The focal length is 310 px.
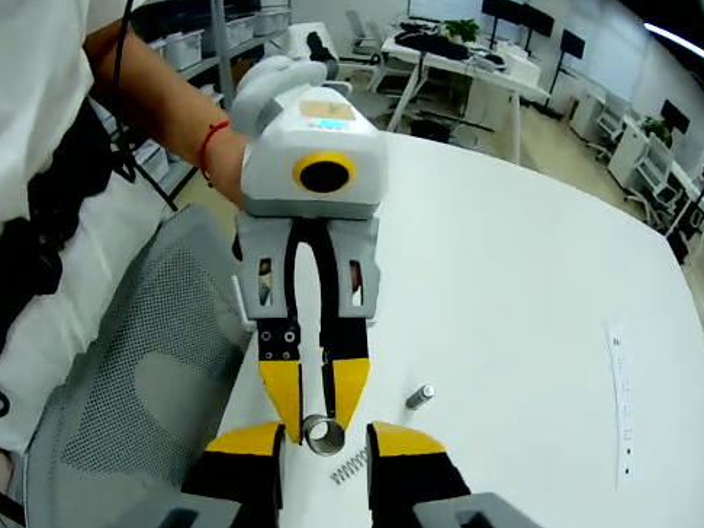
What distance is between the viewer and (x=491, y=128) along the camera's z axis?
2.540 meters

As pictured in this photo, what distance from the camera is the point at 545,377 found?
1.149 feet

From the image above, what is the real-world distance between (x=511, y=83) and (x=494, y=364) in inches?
81.06

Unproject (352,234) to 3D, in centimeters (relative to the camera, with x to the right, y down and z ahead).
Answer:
(0.0, -1.8, 18.4)

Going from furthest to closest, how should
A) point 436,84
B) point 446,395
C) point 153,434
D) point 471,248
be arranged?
point 436,84, point 471,248, point 446,395, point 153,434

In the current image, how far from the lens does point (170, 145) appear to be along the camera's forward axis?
0.767ft

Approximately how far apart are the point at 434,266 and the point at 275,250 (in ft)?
1.107

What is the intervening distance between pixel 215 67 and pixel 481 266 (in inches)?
88.04

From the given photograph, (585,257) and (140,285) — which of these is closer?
(140,285)

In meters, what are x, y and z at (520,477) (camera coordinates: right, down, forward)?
(0.214, 0.254, 0.263)

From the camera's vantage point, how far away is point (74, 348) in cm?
14.4

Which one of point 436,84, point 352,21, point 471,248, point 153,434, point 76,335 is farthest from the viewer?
point 352,21

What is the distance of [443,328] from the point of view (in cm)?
39.1

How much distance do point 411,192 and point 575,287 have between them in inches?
14.54

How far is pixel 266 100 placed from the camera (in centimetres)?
13.0

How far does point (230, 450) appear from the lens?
72 mm

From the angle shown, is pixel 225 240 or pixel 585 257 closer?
pixel 225 240

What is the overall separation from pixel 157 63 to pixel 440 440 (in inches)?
19.80

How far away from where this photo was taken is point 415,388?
33.6 cm

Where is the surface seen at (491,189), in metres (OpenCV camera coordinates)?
(0.311, -0.168, 0.617)

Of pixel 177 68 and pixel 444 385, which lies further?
pixel 177 68

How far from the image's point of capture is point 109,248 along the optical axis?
0.584 feet

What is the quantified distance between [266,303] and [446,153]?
67.1 centimetres
